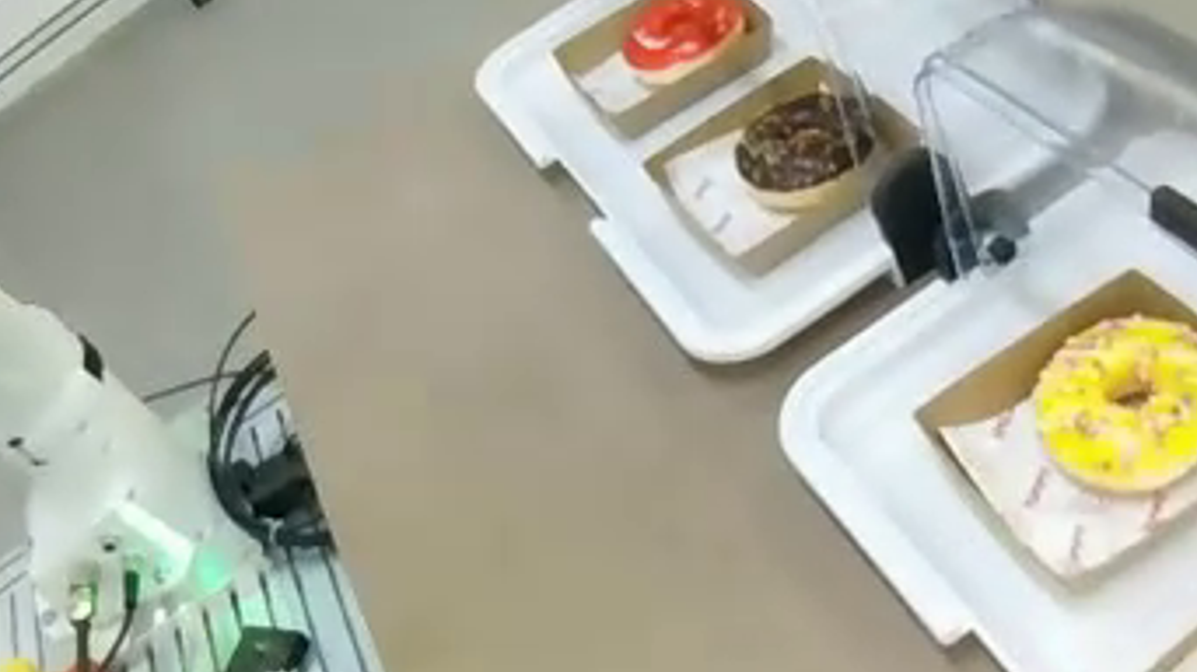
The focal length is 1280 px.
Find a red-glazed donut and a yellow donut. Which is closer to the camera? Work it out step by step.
Red-glazed donut: pixel (677, 33), depth ≈ 92.0 cm
Yellow donut: pixel (1128, 400), depth ≈ 58.6 cm
Comparison: 58.6 < 92.0
Closer to the camera: yellow donut
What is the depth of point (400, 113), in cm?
107.8
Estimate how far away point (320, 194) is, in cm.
104.9
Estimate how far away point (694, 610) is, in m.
0.640
